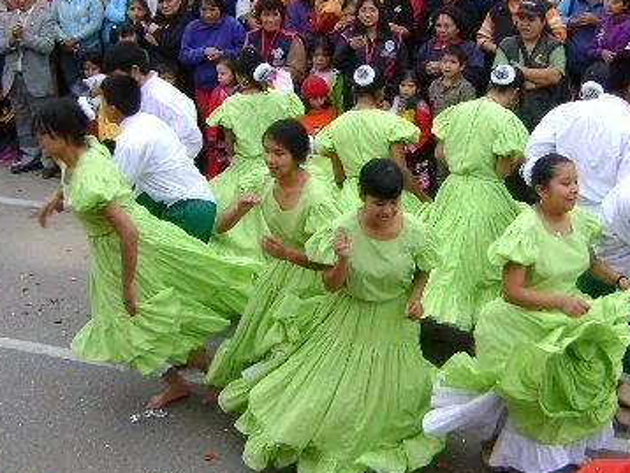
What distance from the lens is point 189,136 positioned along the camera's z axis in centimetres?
740

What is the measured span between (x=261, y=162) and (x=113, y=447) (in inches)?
88.8

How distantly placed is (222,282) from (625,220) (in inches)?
85.1

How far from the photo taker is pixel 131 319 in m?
5.96

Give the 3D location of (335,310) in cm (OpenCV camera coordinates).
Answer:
(9, 34, 544)

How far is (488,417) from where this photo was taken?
5303mm

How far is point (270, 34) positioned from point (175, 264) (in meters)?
3.45

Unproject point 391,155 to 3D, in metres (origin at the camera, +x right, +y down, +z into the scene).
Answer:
(0.43, -0.46, 6.74)

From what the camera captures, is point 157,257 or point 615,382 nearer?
point 615,382

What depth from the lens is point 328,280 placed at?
17.1 feet

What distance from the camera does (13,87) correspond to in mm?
10928

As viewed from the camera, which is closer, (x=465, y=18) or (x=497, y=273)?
(x=497, y=273)

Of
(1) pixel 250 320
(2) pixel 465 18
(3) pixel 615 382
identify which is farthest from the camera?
(2) pixel 465 18

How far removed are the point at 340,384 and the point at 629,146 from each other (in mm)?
2098

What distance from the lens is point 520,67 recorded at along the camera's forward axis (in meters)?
8.15

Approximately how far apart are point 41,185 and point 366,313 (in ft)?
19.2

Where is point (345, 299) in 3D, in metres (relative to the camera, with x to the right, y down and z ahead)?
(0.14, 0.28, 5.39)

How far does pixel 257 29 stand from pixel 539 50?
231 centimetres

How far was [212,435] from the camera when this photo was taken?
5977 millimetres

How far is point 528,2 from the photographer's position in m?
8.05

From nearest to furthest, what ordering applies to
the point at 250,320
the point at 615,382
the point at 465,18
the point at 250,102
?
the point at 615,382, the point at 250,320, the point at 250,102, the point at 465,18

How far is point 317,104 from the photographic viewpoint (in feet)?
27.6
